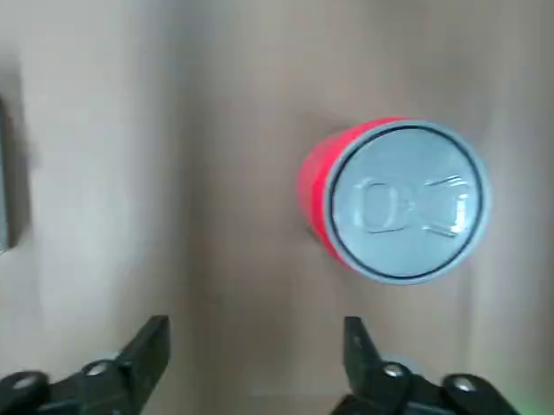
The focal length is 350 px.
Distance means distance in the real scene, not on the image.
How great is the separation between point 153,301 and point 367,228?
390 mm

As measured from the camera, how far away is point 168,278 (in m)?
0.561

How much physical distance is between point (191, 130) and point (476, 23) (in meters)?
0.461

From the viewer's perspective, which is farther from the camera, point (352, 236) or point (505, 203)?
point (505, 203)

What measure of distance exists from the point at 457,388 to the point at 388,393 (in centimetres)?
2.5

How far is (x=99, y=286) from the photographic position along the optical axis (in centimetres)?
56.0

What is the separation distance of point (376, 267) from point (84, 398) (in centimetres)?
30.7

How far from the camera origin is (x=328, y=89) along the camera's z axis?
0.529 metres

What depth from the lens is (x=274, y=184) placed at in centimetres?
54.6

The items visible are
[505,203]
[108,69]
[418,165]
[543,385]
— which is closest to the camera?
[418,165]

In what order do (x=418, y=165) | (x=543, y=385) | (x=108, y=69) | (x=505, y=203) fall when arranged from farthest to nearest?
(x=543, y=385) > (x=505, y=203) > (x=108, y=69) > (x=418, y=165)

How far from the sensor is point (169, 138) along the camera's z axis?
1.751ft

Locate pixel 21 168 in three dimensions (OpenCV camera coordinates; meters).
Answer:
(-0.397, -0.060, 0.534)

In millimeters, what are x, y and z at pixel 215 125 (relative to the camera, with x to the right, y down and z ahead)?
(-94, -126, 533)

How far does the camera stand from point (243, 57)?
0.521m

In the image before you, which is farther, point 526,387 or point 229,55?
point 526,387

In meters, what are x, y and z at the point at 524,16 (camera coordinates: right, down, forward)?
(0.371, -0.287, 0.522)

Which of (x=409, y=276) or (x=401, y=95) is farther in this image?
(x=401, y=95)

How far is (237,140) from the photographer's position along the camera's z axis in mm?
536

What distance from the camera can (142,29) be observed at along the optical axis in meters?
0.513

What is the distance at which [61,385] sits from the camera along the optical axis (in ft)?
0.330

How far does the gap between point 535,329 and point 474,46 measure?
1.567ft

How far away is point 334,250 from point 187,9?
1.368ft
